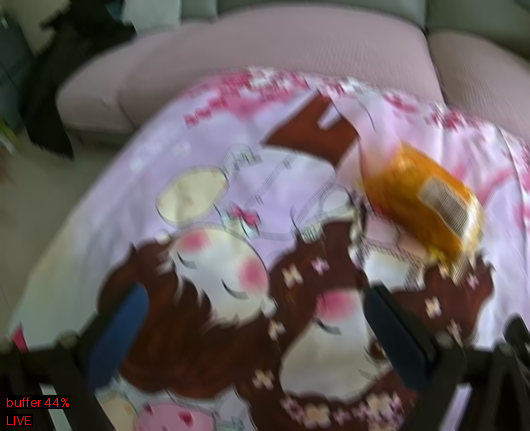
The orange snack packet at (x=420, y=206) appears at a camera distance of 15.3 centimeters.
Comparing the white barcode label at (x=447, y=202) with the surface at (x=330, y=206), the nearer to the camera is the white barcode label at (x=447, y=202).
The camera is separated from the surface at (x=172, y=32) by 71.1 centimeters.
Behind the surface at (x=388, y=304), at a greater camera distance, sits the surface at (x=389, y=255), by 8.7 centimeters.
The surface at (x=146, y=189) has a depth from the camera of 23.9 centimeters.
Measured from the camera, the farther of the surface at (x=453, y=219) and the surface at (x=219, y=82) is the surface at (x=219, y=82).
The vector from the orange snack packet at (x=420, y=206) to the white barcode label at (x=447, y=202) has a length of 2.1 centimeters.
